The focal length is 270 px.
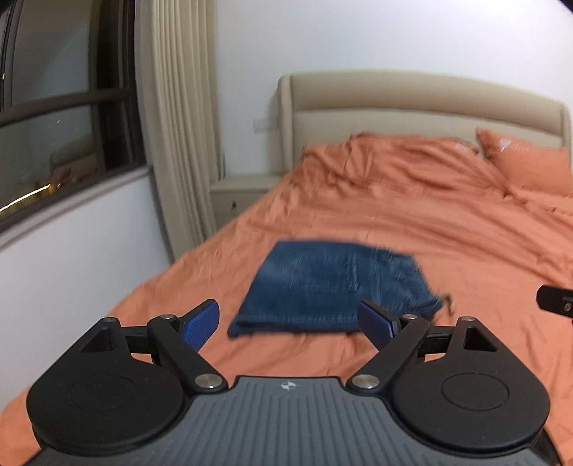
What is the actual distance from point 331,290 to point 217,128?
1.563m

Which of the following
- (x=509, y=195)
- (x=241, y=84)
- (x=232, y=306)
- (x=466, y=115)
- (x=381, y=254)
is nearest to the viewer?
(x=232, y=306)

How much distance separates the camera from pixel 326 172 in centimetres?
120.0

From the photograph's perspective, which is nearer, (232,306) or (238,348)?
(238,348)

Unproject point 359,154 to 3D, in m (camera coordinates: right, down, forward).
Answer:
(0.336, -0.418, 1.169)

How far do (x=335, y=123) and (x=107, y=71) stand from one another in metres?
1.545

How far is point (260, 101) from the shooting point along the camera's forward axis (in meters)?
1.592

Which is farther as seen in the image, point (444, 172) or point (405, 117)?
point (405, 117)

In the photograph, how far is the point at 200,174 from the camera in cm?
144.7

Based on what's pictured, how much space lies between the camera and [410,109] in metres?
1.245

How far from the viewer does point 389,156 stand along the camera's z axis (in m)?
1.085

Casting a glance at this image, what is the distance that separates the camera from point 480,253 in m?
0.552

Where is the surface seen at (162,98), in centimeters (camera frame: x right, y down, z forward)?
(-66.2, -75.4, 111.3)

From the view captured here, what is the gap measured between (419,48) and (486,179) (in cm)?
89.0

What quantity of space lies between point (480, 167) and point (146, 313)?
1347mm

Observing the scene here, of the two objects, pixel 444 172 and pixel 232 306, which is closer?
pixel 232 306

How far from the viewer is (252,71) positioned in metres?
1.509

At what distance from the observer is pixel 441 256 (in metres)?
0.568

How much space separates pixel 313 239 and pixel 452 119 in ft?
4.029

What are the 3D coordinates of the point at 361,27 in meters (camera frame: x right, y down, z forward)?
(0.444, -1.305, 1.162)

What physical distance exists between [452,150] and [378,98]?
1.750 feet

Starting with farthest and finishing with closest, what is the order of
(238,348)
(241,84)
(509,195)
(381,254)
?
1. (241,84)
2. (509,195)
3. (381,254)
4. (238,348)

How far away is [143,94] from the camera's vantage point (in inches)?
43.58
